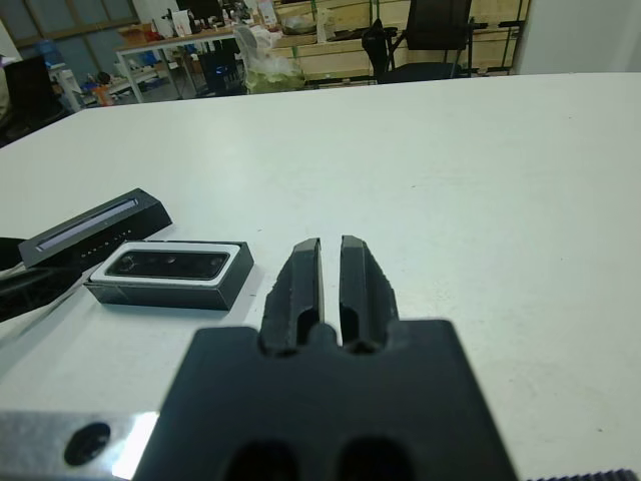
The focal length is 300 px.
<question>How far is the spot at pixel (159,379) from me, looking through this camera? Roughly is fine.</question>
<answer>0.17 m.</answer>
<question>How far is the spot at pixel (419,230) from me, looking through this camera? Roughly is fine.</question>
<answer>0.24 m.</answer>
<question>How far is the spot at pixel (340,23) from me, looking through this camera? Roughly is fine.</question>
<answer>2.69 m.</answer>
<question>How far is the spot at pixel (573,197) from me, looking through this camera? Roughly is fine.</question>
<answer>0.25 m.</answer>
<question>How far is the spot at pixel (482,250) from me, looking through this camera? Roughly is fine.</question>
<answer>0.22 m.</answer>
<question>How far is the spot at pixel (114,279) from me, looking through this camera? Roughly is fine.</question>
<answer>0.21 m.</answer>
